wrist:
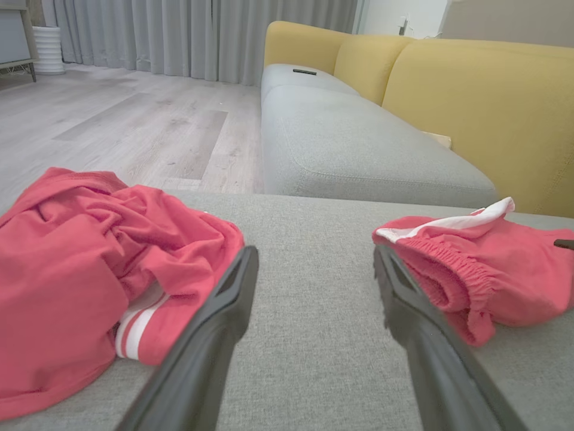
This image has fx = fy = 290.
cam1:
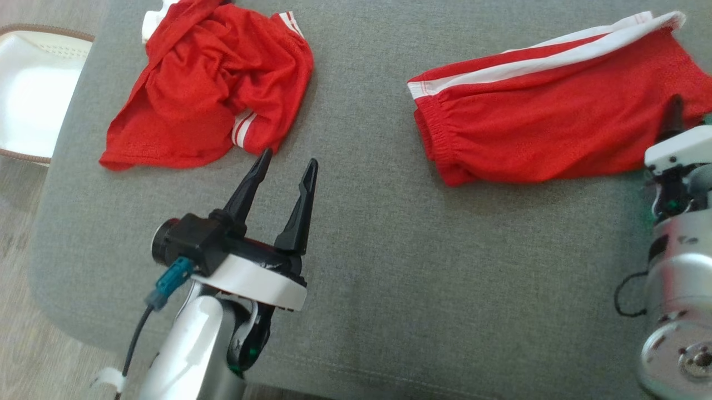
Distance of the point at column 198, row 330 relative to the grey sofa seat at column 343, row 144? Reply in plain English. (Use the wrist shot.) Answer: The grey sofa seat at column 343, row 144 and the point at column 198, row 330 sit about 68.7 centimeters from each other.
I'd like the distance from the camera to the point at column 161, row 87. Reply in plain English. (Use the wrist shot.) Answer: Looking through the camera, the point at column 161, row 87 is about 277.7 centimeters away.
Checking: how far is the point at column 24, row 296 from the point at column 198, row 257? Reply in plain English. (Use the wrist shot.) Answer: Taking depth into account, the point at column 24, row 296 and the point at column 198, row 257 are 9.9 centimeters apart.
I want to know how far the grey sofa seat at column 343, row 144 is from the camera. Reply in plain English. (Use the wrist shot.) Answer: The camera depth at the grey sofa seat at column 343, row 144 is 70.9 centimeters.
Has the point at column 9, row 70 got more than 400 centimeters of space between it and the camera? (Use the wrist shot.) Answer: No
